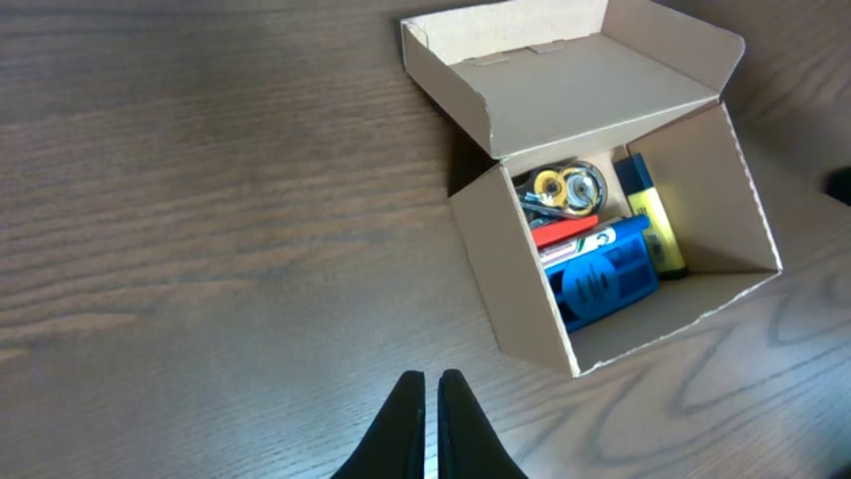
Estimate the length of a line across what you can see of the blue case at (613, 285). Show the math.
Real size ≈ 5.2 cm
Endpoints: (596, 250), (623, 306)
Apparent size = sqrt((623 - 596)^2 + (306 - 250)^2) = 62 px
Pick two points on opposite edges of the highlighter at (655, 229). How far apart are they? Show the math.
Real size ≈ 11.4 cm
Endpoints: (627, 158), (675, 278)
Apparent size = sqrt((675 - 627)^2 + (278 - 158)^2) = 129 px
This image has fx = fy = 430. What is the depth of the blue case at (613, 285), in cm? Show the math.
Distance from the camera = focal length * real size / apparent size = 430 * 5.2 / 62 = 36.1 cm
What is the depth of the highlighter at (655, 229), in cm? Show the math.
Distance from the camera = focal length * real size / apparent size = 430 * 11.4 / 129 = 38.0 cm
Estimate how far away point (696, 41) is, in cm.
31.8
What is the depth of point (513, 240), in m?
0.267
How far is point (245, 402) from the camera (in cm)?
29.1
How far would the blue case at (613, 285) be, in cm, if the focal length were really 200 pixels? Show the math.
Distance from the camera = focal length * real size / apparent size = 200 * 5.2 / 62 = 16.8 cm
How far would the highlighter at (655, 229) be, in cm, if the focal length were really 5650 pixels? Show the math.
Distance from the camera = focal length * real size / apparent size = 5650 * 11.4 / 129 = 499.3 cm
